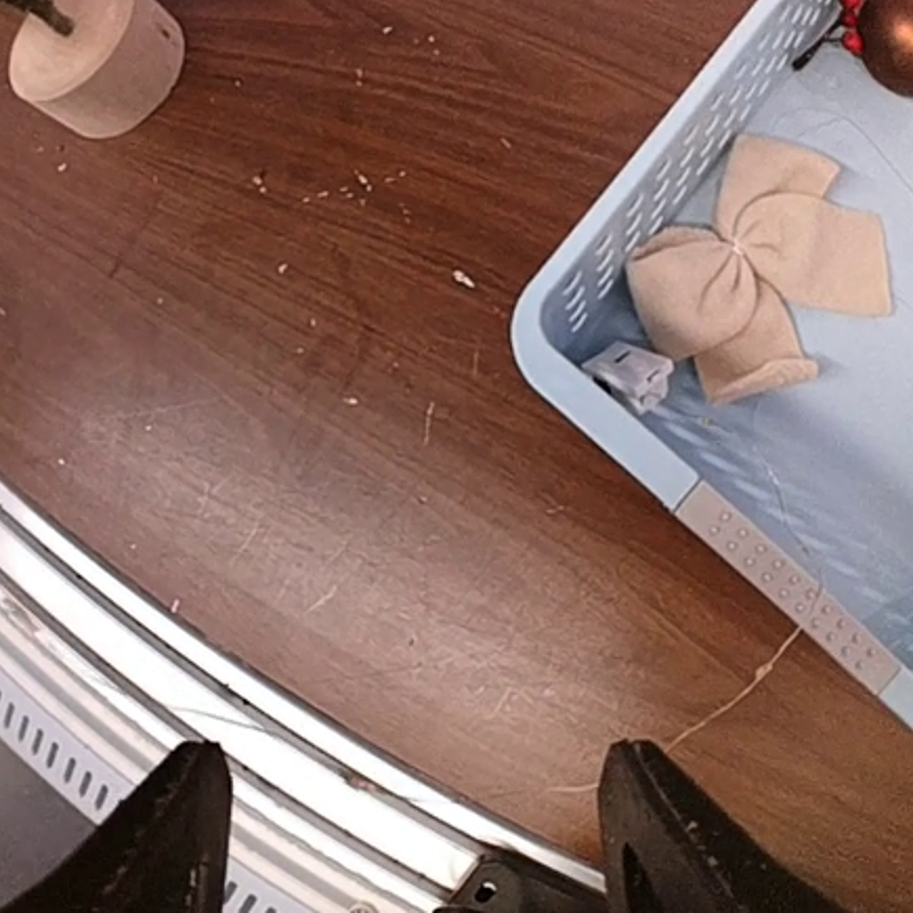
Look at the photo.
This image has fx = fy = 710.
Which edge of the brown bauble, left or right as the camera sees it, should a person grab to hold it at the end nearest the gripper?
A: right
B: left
B: left
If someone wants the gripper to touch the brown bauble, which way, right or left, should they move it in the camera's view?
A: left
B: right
B: right
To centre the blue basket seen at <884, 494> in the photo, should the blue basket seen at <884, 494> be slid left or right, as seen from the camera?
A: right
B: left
B: left
